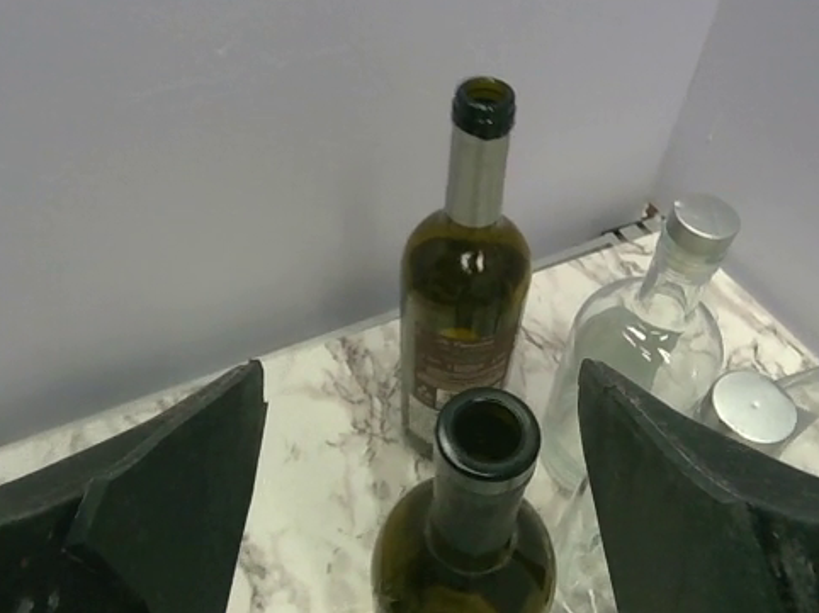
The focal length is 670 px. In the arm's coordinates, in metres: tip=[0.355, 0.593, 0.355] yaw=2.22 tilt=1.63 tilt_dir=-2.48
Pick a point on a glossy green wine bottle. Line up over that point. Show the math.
Glossy green wine bottle: pixel (464, 574)
Where the gripper would land: (404, 587)
Error right in the picture: about 0.020 m
Error up in the picture: about 0.000 m
Picture right, in the arm's axes = (cos(yaw), sin(yaw)) = (cos(2.22), sin(2.22)) = (-0.605, 0.797)
Picture up, in the arm's axes = (-sin(yaw), cos(yaw)) = (-0.797, -0.605)
Move = error right * picture right + error up * picture up = 0.020 * (-0.605, 0.797) + 0.000 * (-0.797, -0.605) = (-0.012, 0.016) m
New position = tip + move = (0.355, 0.593) + (-0.012, 0.016) = (0.343, 0.609) m
Distance to move = sqrt((-0.012)^2 + 0.016^2) = 0.02000 m
Already lined up (within 0.02 m)? 0.02000 >= 0.02, so no
